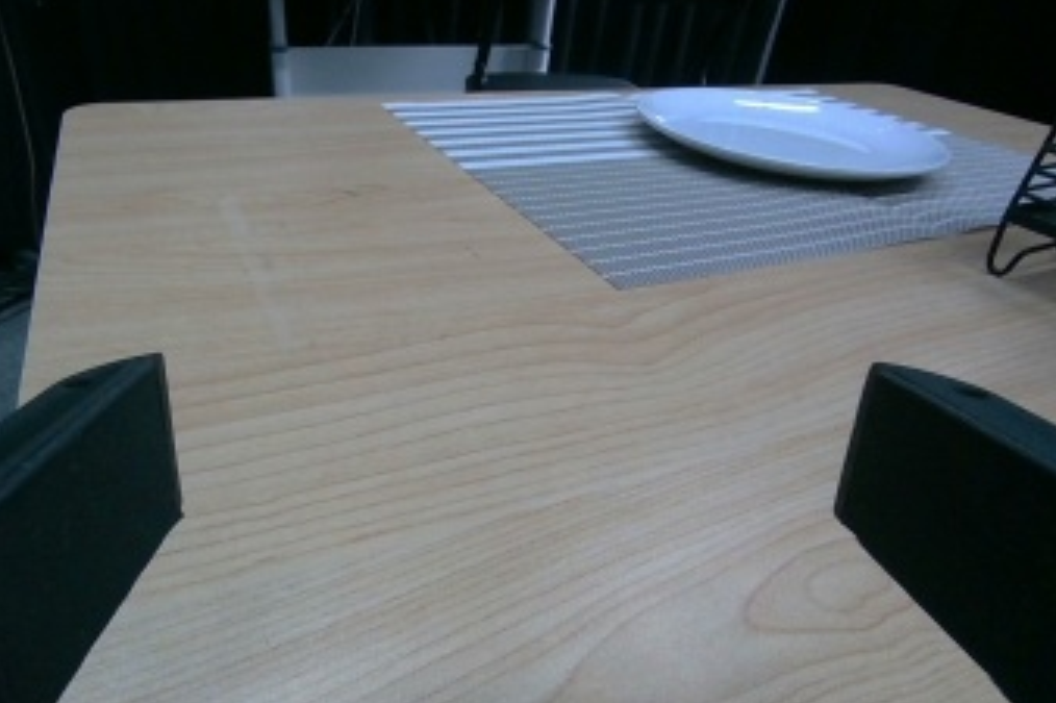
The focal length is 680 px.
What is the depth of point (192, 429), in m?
0.195
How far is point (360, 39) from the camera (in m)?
1.925
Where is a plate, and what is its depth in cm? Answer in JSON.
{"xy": [776, 132], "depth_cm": 49.8}
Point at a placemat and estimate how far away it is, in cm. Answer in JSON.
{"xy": [667, 214], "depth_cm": 35.6}
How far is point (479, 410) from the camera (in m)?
0.209
